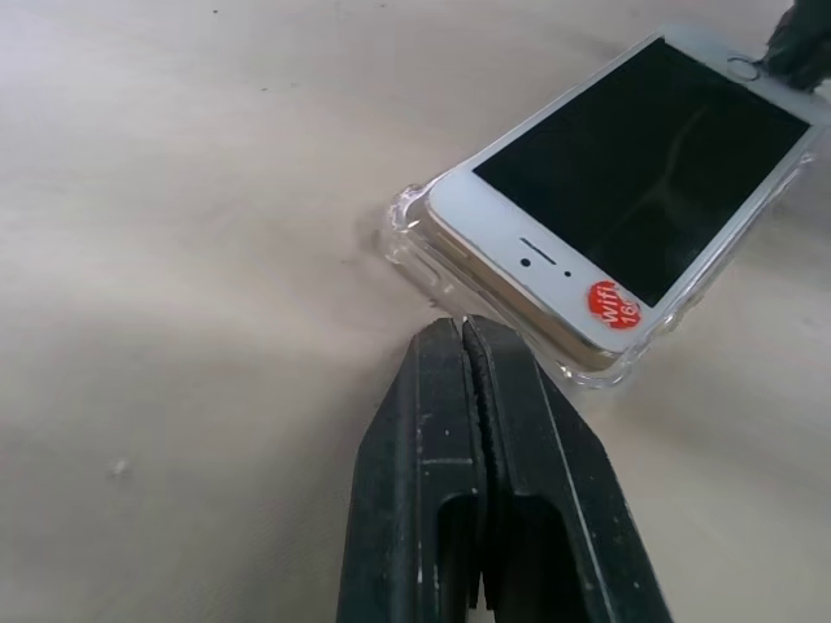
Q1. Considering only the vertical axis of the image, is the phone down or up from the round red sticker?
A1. up

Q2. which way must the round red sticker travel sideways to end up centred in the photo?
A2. left

